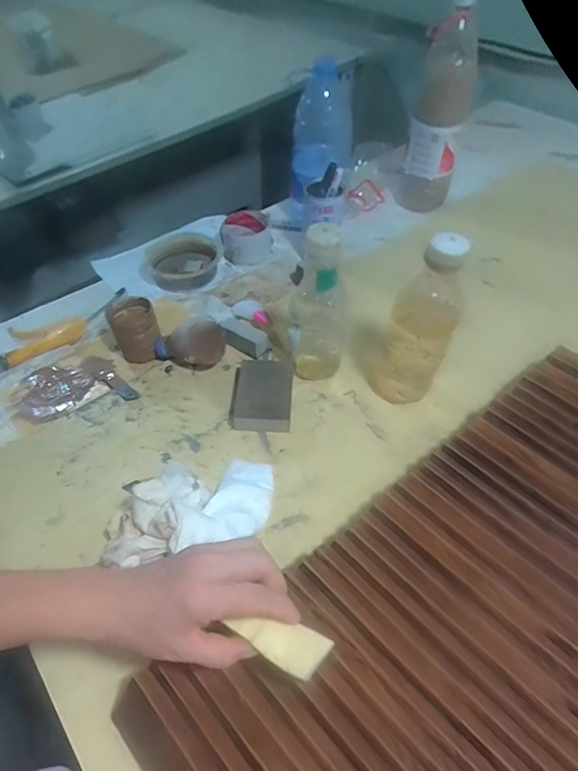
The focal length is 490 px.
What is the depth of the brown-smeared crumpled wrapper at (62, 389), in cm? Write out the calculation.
Endpoints: (11, 405), (114, 371)
Physical size ≈ 15.0 cm
Apparent size = sqrt((114 - 11)^2 + (405 - 371)^2) = 108 px
Distance = focal length * physical size / apparent size = 490 * 15.0 / 108 = 68.1 cm
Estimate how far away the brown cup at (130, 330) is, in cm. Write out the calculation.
Endpoints: (124, 295), (146, 363)
Physical size ≈ 10.0 cm
Apparent size = sqrt((146 - 124)^2 + (363 - 295)^2) = 71 px
Distance = focal length * physical size / apparent size = 490 * 10.0 / 71 = 69.0 cm
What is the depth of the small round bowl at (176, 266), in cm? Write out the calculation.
Endpoints: (143, 263), (218, 263)
Physical size ≈ 12.2 cm
Apparent size = 218 - 143 = 75 px
Distance = focal length * physical size / apparent size = 490 * 12.2 / 75 = 79.7 cm
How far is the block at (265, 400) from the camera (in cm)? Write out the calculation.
Endpoints: (262, 359), (262, 432)
Physical size ≈ 9.1 cm
Apparent size = 432 - 359 = 73 px
Distance = focal length * physical size / apparent size = 490 * 9.1 / 73 = 61.1 cm
